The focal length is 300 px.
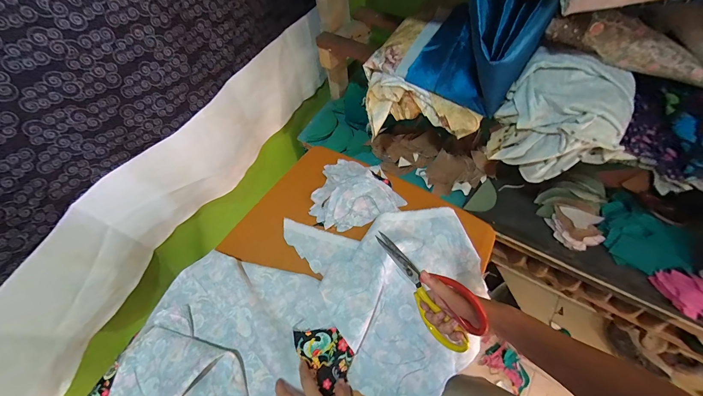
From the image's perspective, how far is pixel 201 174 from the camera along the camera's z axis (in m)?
0.678

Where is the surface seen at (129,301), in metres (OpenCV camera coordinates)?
(-0.519, 0.242, 0.689)

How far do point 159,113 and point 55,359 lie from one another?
19.23 inches

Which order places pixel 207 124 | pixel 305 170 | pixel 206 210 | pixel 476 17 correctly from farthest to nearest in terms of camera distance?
pixel 206 210 > pixel 305 170 > pixel 207 124 > pixel 476 17

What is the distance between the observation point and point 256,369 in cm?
49.6

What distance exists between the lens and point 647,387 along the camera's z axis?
29.7cm

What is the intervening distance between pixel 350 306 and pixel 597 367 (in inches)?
12.90

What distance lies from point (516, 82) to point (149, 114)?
64.4 centimetres

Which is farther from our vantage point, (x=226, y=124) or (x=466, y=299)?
(x=226, y=124)

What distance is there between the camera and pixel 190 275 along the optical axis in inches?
22.22

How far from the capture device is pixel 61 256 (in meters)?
0.509

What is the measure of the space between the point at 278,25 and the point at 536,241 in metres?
0.786

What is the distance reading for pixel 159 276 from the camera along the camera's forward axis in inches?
28.97

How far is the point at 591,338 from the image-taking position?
1063 mm

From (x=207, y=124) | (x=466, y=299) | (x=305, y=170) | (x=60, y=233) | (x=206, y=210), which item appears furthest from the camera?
(x=206, y=210)

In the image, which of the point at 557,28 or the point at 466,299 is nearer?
the point at 466,299

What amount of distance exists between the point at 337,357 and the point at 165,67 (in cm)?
56.4

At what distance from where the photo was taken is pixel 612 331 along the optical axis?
3.457 ft

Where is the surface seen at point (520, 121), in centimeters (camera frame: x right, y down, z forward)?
(28.7, -13.0, 50.2)

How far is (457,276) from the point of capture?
54.5cm

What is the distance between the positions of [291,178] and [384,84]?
0.298 m

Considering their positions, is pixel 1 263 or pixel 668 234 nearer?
pixel 1 263

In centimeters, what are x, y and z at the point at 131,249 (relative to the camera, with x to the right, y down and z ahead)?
(-47.8, 11.1, 64.1)
